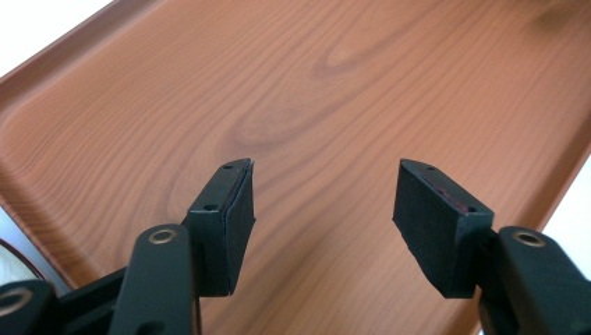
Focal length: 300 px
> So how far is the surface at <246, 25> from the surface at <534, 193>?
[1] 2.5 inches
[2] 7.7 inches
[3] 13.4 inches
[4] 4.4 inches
2
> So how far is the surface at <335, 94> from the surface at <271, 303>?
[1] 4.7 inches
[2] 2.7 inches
1
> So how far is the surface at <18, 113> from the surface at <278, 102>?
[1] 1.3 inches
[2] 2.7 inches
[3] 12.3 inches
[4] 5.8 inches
4
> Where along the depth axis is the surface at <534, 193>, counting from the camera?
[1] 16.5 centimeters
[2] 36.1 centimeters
1
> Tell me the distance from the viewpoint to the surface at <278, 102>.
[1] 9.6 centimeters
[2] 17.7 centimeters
2
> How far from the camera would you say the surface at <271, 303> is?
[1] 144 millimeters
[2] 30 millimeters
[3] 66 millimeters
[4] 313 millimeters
1
